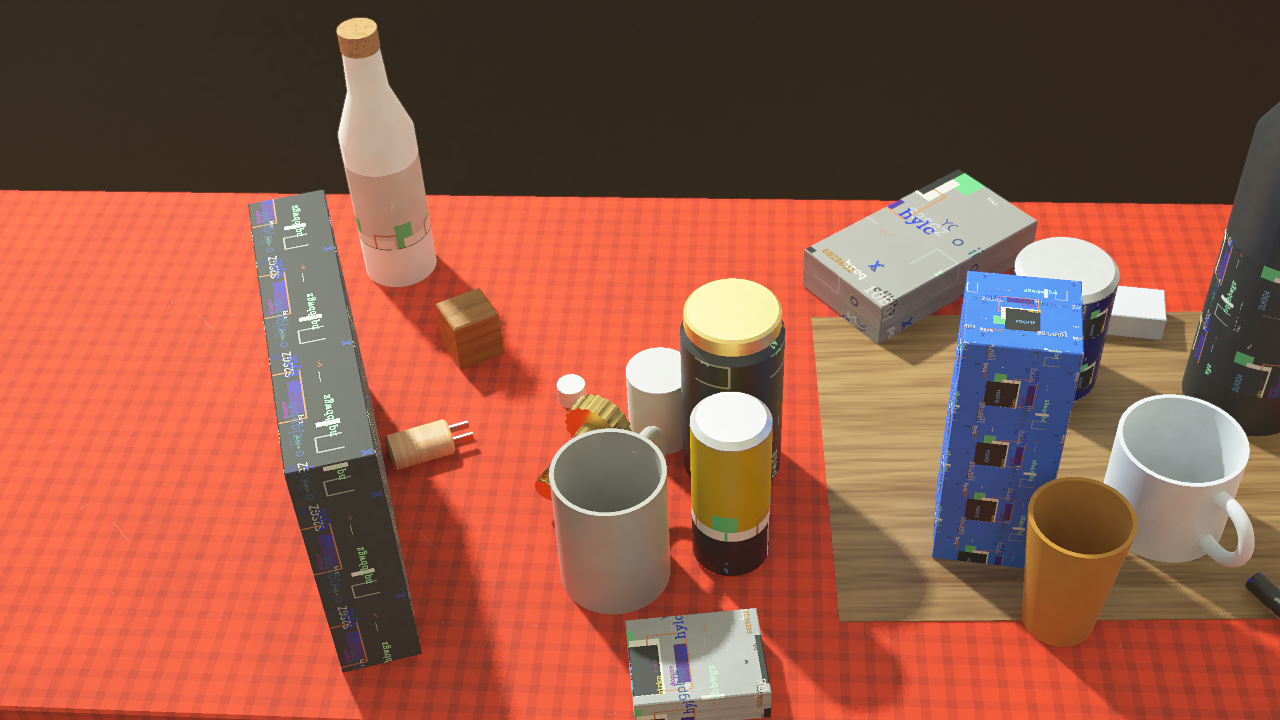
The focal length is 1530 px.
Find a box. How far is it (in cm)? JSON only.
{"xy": [698, 667], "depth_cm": 96.3}
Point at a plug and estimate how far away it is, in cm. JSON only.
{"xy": [424, 443], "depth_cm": 112.6}
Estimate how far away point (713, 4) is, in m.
1.539
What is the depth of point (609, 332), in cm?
123.4
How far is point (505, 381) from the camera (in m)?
1.197
